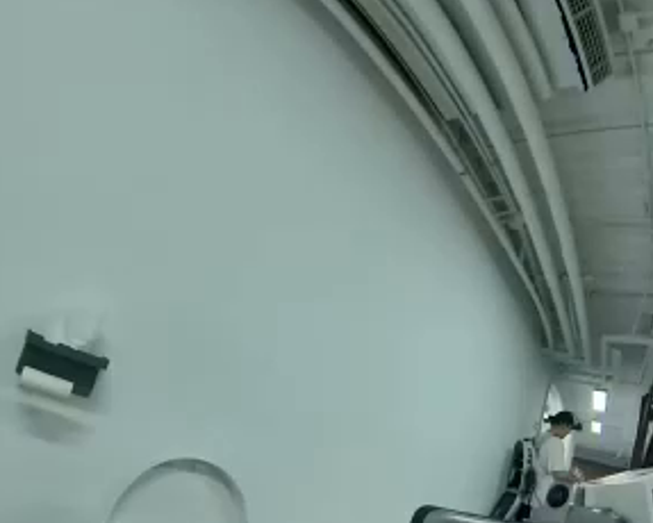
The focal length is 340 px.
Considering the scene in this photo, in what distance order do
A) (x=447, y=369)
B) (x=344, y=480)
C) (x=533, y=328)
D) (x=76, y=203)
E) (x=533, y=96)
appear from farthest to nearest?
1. (x=533, y=328)
2. (x=447, y=369)
3. (x=533, y=96)
4. (x=344, y=480)
5. (x=76, y=203)

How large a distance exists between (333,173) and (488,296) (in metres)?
1.48

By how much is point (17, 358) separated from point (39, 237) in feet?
0.84

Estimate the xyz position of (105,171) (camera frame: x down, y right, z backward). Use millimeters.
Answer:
(-231, -493, -733)

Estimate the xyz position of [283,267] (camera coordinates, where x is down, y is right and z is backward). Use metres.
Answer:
(0.015, -0.130, -1.048)

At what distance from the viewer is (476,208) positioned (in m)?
2.11

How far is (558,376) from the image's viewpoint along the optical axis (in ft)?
13.13

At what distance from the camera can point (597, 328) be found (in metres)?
3.10

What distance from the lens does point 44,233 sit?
623mm

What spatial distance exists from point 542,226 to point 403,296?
1.13 metres

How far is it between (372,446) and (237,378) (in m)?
0.72

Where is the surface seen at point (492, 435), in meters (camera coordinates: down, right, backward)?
(1.260, 1.305, -2.243)

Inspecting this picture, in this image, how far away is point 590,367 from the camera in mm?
3275

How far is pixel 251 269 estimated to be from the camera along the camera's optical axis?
969 millimetres

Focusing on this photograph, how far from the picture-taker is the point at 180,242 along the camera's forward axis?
2.746 ft

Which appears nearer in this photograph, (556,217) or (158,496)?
(158,496)

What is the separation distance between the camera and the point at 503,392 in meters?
2.40

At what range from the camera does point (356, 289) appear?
1.27 metres

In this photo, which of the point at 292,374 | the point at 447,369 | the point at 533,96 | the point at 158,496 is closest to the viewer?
the point at 158,496

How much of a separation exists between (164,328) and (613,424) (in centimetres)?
563.2

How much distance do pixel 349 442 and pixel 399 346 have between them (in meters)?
0.47

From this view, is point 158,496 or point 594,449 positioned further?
point 594,449

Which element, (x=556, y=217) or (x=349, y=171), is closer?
(x=349, y=171)
